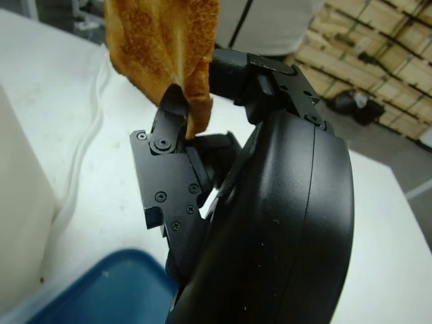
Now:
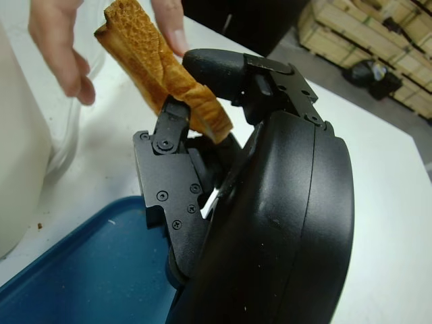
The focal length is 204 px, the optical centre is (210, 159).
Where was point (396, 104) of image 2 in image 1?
[383, 129]
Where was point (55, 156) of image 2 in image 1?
[57, 215]
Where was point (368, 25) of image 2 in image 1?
[344, 60]
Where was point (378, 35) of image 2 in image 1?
[355, 68]
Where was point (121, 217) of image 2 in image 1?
[114, 269]
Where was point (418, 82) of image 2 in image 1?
[399, 107]
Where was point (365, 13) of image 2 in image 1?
[340, 50]
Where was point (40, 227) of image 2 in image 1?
[42, 281]
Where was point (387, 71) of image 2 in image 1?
[369, 99]
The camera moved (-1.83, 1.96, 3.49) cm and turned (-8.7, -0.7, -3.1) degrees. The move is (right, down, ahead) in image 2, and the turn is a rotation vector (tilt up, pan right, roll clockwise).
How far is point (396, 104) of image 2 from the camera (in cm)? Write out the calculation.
In image 1: (383, 129)
Lens distortion: small
Without the rotation = (383, 129) rotated by (8.7, 0.7, 3.1) degrees = (395, 106)
Shift in y = 106 - 104 = 2 px, too small to triangulate
Depth ≈ 298.5 cm
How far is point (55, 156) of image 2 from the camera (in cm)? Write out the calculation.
In image 1: (57, 215)
Lens distortion: small
Without the rotation = (57, 215) rotated by (8.7, 0.7, 3.1) degrees = (63, 175)
Shift in y = 175 - 156 = 19 px
Pixels from centre = 175 - 159 = 16 px
Depth = (focal length × move down - pixels from centre × move ahead) / shift = (204 × 1.96 - 16 × 3.49) / 19 = (399.84 - 55.84) / 19 = 344 / 19 = 18.1 cm
